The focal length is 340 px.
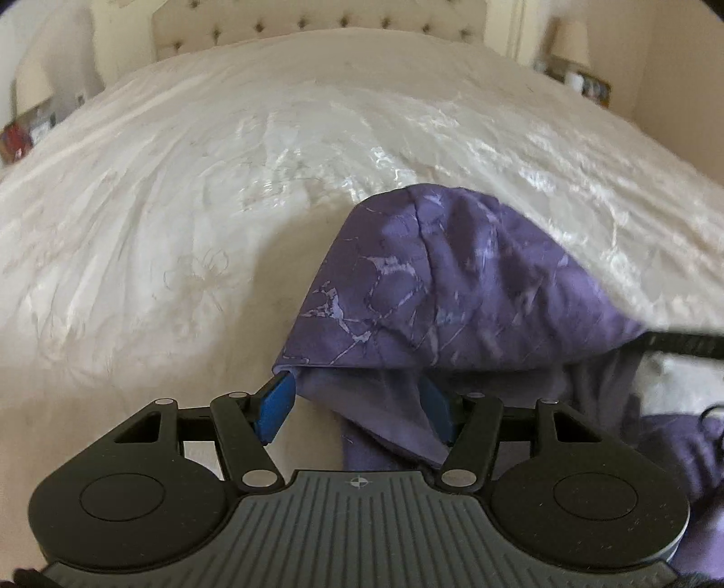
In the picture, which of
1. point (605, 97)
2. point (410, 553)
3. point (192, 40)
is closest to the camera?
point (410, 553)

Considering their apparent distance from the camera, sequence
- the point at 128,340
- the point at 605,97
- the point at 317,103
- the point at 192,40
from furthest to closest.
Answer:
the point at 605,97 > the point at 192,40 > the point at 317,103 > the point at 128,340

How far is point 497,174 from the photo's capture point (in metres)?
0.292

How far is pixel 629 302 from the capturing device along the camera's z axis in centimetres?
21.5

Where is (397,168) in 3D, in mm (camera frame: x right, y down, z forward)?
(32, -123, 283)

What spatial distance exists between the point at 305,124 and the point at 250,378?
0.956 feet

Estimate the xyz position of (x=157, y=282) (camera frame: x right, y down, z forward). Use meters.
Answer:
(-0.145, -0.016, 0.208)

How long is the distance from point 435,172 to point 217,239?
0.642 ft

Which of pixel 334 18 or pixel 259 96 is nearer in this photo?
pixel 259 96

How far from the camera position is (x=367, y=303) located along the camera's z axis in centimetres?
14.5

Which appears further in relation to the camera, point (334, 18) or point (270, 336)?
point (334, 18)

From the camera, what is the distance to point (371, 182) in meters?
0.267

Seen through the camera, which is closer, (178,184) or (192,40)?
(178,184)

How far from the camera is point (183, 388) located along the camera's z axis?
0.173 meters

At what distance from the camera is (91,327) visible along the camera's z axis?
189mm

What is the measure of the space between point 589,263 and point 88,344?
0.398m

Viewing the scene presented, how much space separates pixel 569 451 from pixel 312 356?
10.4 cm

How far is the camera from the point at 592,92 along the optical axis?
1075mm

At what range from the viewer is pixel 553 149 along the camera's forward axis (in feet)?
1.146

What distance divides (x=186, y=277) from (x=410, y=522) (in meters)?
0.215

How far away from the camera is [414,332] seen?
0.142 m

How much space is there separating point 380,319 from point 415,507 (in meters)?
0.095

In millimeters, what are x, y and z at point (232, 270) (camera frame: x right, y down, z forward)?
(-87, -24, 215)
